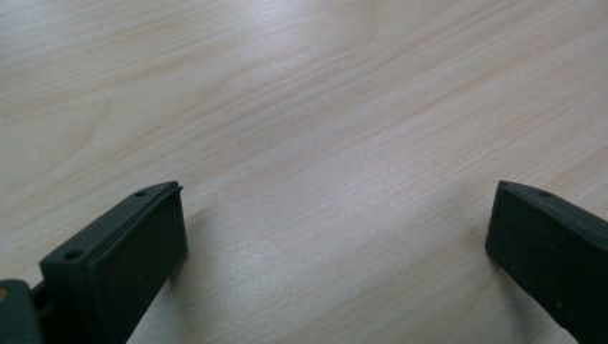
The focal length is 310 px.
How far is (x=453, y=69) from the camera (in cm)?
13.3

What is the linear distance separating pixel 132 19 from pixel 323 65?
3.78 inches

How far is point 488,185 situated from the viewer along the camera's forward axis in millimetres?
108

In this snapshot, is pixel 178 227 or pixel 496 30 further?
pixel 496 30

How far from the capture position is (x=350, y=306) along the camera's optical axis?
0.302 ft

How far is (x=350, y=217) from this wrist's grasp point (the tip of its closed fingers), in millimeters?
13

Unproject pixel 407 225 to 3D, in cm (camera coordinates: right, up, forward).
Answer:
(3.4, -1.8, 10.2)

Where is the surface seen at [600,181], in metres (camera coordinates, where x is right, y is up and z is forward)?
(0.104, -0.003, 0.109)

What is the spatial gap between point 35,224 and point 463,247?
14.1 cm

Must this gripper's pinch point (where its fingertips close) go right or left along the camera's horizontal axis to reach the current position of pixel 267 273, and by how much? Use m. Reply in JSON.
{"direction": "left", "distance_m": 0.021}

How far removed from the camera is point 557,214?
6.3 centimetres

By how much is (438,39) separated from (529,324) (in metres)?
0.117

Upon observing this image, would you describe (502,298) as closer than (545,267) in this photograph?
No

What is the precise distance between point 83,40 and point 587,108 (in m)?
0.218

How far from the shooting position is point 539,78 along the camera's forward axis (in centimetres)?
13.1

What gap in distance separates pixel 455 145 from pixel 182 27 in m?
0.131

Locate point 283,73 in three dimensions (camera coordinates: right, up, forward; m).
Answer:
(-0.009, 0.042, 0.133)

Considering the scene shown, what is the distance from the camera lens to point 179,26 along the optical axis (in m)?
0.146

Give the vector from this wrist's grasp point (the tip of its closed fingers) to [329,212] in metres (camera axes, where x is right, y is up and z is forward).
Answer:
(-0.001, -0.006, -0.009)

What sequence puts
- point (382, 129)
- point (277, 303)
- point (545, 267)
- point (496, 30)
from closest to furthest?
point (545, 267), point (277, 303), point (382, 129), point (496, 30)

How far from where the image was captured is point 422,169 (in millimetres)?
112

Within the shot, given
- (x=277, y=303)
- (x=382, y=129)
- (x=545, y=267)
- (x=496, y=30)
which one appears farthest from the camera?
(x=496, y=30)

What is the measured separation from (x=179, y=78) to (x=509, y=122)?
0.135 metres

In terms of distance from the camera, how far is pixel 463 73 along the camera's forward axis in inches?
5.20

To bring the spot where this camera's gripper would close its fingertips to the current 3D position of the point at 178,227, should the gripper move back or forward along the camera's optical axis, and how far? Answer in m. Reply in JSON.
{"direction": "back", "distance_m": 0.030}

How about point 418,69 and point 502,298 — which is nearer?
point 502,298

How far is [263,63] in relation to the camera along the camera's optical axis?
0.444 feet
